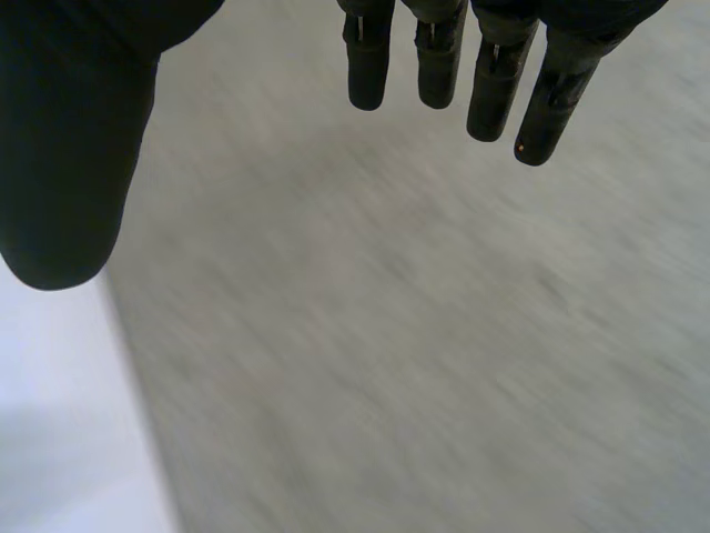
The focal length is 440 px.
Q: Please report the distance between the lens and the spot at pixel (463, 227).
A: 0.603 m.
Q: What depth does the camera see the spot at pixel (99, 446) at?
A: Maybe 0.464 m.
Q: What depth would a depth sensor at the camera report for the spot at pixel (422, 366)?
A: Its depth is about 0.567 m.
